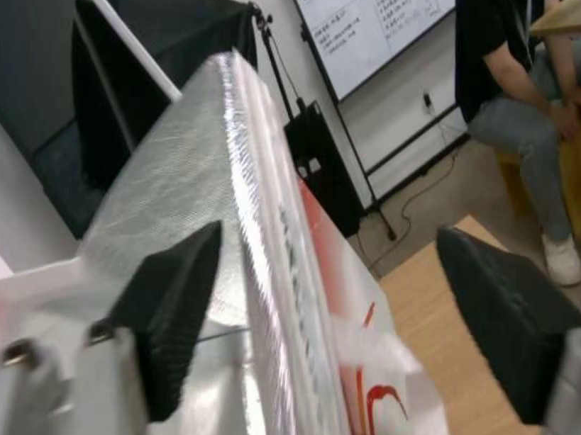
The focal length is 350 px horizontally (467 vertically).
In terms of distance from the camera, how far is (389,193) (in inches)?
109.82

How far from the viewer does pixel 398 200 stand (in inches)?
106.08

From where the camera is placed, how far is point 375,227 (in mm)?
2596

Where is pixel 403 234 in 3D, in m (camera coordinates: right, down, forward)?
(0.761, 0.090, 2.274)

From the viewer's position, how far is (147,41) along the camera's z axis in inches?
42.07

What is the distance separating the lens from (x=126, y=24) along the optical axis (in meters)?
1.041

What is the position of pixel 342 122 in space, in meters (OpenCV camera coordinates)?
(0.383, -0.512, 2.495)

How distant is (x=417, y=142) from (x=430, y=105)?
22.6 cm

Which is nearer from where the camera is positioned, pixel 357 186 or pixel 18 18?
pixel 18 18

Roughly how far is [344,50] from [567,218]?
1448 millimetres

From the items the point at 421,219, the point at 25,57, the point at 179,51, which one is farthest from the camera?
the point at 421,219

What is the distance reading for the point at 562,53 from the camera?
48.49 inches

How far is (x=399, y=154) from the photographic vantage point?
2.691 m

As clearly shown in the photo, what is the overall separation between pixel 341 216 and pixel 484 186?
1040mm

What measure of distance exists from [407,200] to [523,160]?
130.2 centimetres

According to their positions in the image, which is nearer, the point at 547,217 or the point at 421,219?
the point at 547,217

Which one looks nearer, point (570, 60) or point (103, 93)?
point (103, 93)

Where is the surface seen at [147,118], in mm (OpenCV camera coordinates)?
(-432, -225, 1065)

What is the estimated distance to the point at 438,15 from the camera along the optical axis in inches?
87.59

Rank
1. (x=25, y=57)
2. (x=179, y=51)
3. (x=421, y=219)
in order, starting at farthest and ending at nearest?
(x=421, y=219), (x=179, y=51), (x=25, y=57)

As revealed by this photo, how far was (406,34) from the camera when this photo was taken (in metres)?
2.241

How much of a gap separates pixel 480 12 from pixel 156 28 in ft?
3.840

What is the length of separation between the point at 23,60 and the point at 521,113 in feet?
5.168
